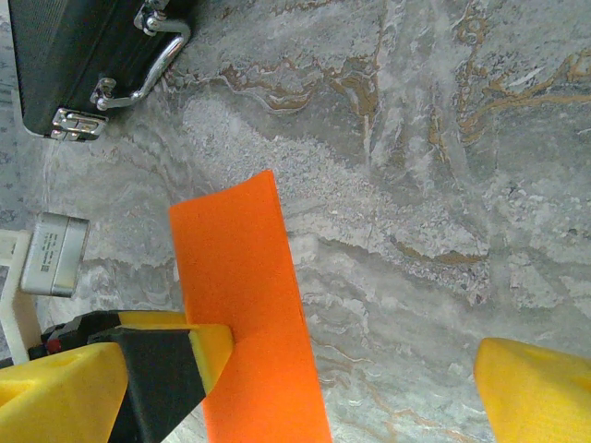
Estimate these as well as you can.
[request] fingertips to the partly orange paper sheet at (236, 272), forward component along the gripper's axis only? Answer in inches.
[reply] 5.1 inches
[request] left or right for the partly orange paper sheet
[reply] left
